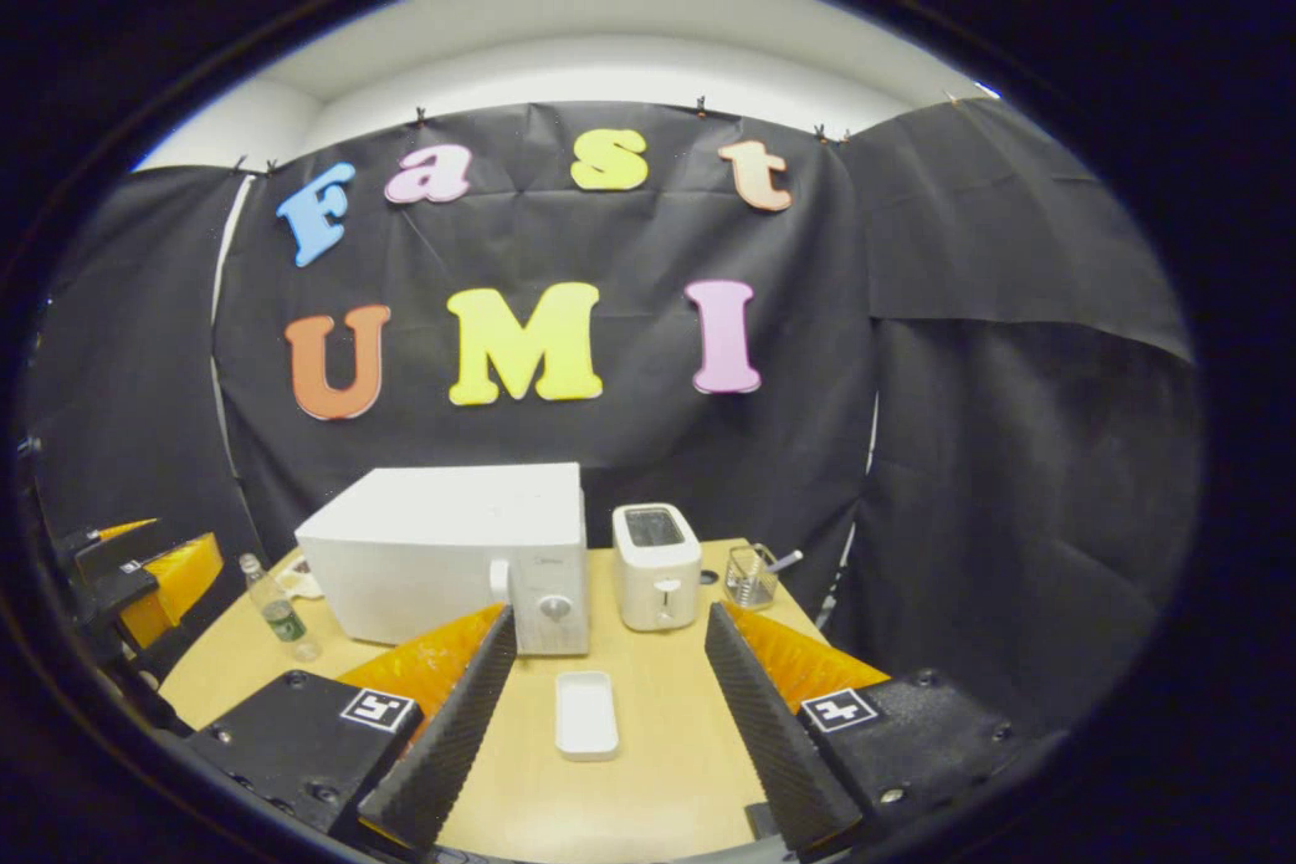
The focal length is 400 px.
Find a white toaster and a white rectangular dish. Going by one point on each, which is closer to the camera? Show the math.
White toaster: at (656, 566), depth ≈ 57.3 cm
White rectangular dish: at (587, 715), depth ≈ 41.8 cm
Depths: 41.8 < 57.3
Answer: white rectangular dish
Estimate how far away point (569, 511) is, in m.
0.55
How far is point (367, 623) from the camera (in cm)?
50.5
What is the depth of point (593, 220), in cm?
82.0
